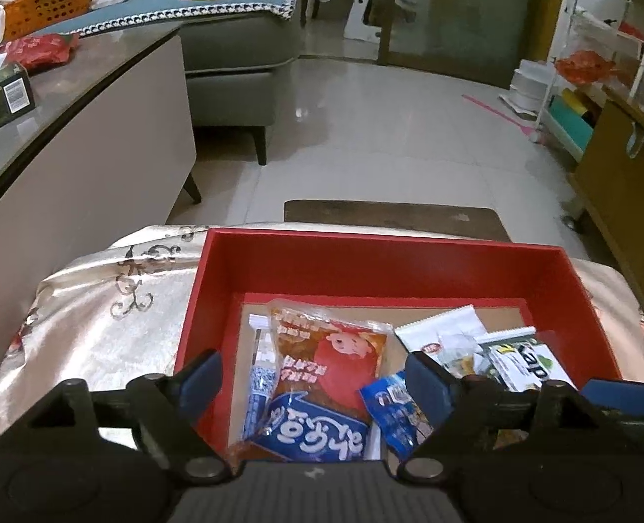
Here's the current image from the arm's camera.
Out of pixel (370, 42) and pixel (564, 367), closest to the camera is pixel (564, 367).
Measured point to point, pixel (564, 367) and pixel (113, 203) are 49.9cm apart.
The distance between the lens and pixel (113, 203) is 40.1cm.
